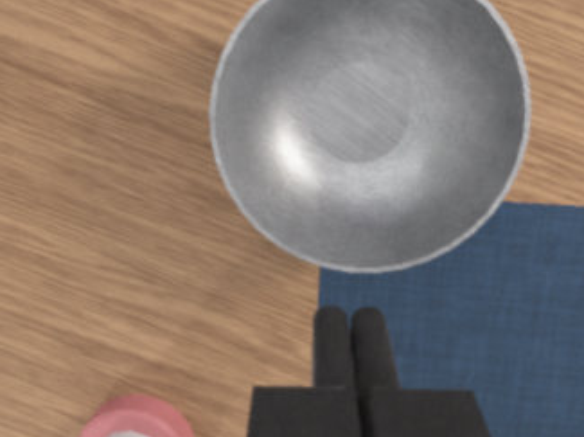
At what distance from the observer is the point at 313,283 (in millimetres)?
343

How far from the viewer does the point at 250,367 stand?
1.209ft

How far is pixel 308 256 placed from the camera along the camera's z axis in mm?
261

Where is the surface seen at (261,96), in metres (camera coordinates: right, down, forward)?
(-0.019, -0.077, 0.281)

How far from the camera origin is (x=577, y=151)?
0.30 m

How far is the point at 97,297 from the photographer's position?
0.36m

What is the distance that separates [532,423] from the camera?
14.30 inches

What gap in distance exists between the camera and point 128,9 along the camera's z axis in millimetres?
295

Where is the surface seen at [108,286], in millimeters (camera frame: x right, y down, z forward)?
(-139, 51, 357)

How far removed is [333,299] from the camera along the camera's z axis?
34.5 cm

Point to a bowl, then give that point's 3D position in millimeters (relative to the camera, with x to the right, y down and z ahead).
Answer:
(371, 112), at (53, -71, 298)
